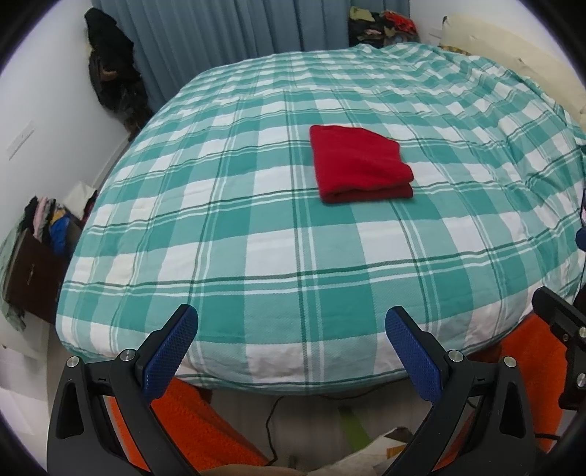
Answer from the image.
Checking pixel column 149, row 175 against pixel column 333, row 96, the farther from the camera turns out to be pixel column 333, row 96.
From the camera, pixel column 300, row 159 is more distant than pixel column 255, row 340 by 184 mm.
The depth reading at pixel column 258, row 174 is 447 mm.
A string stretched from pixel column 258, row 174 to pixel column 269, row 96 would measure 445 mm.
